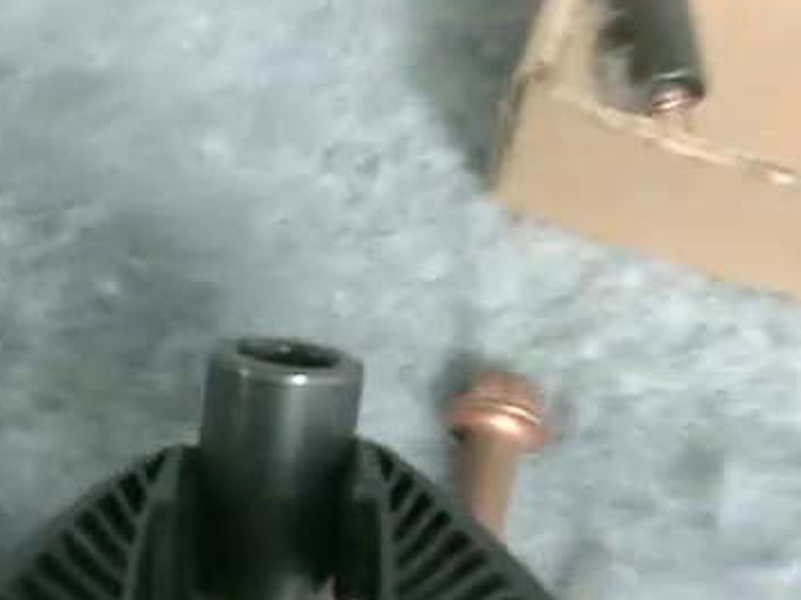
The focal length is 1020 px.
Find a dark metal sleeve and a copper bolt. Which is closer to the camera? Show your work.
Dark metal sleeve: at (283, 400), depth ≈ 11.7 cm
Copper bolt: at (499, 422), depth ≈ 19.8 cm
Depths: 11.7 < 19.8
Closer to the camera: dark metal sleeve
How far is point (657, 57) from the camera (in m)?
0.225
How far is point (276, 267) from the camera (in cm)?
22.2
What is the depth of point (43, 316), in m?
0.218
